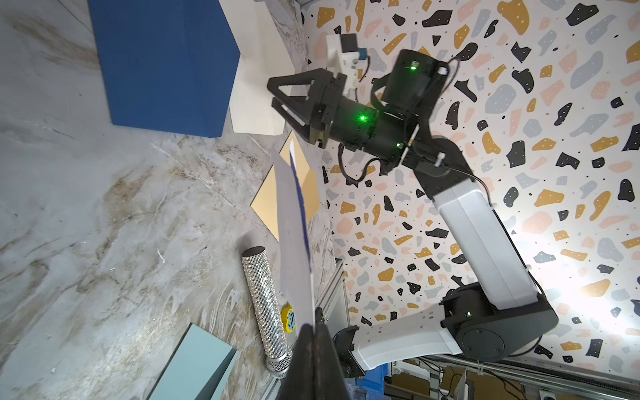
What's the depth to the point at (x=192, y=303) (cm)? Looking through the camera, the point at (x=192, y=303) is about 28.7 cm away.
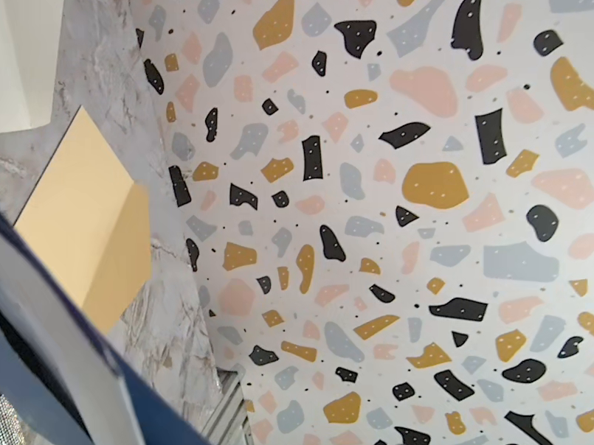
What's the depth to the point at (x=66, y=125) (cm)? Looking through the camera, the point at (x=66, y=125) is about 44.2 cm away.
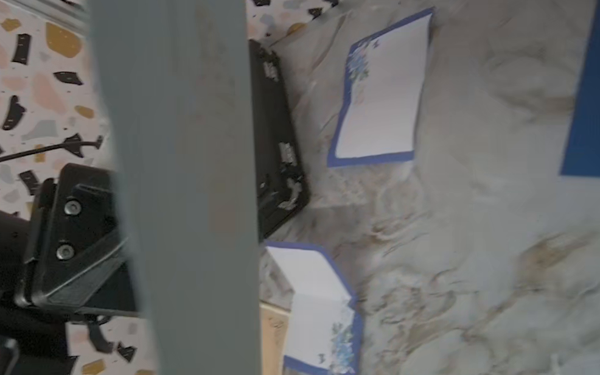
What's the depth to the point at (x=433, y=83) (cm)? Looking through the camera, the point at (x=433, y=83) is about 45.7 cm away.
